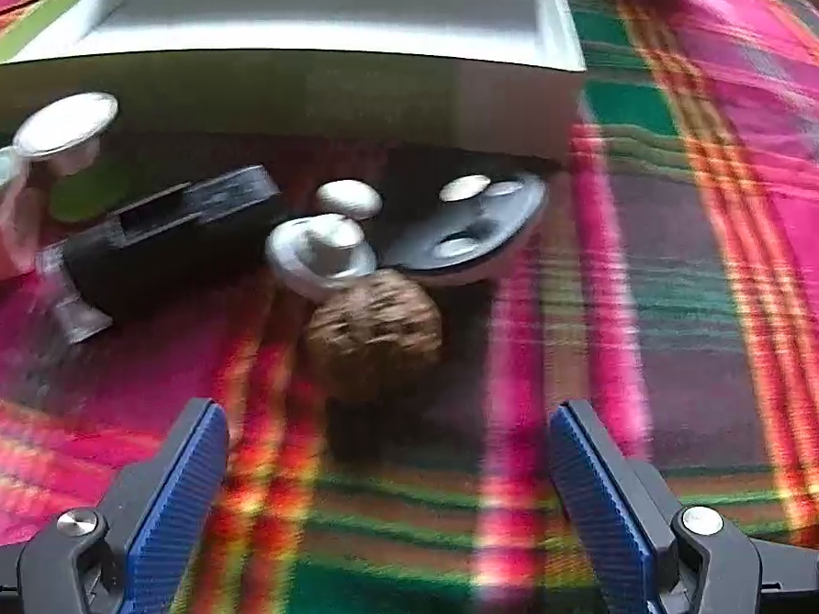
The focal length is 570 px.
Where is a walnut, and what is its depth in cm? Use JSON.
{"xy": [375, 338], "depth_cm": 11.4}
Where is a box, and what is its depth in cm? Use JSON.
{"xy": [313, 31], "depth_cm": 24.5}
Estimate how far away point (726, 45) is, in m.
0.256
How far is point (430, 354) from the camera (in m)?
0.117
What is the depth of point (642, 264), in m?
0.153
